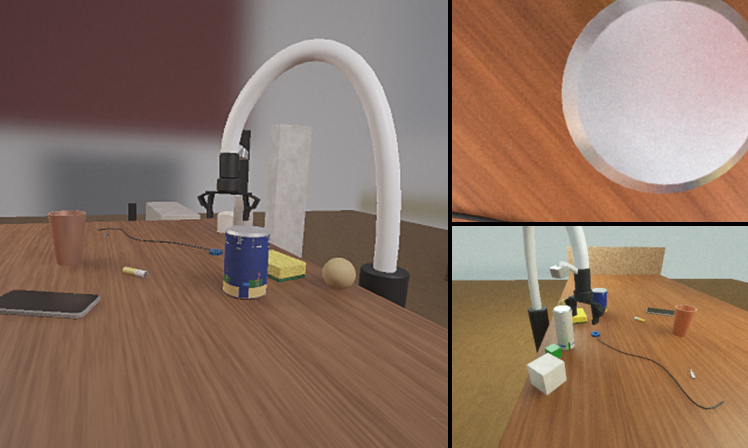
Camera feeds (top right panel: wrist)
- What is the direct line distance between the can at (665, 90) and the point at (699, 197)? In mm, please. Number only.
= 164
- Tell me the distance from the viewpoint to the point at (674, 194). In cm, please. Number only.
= 23.5
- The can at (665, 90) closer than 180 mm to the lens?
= Yes.
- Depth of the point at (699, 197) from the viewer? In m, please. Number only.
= 0.235
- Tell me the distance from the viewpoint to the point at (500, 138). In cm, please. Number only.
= 22.7
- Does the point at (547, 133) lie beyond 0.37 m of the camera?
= No.
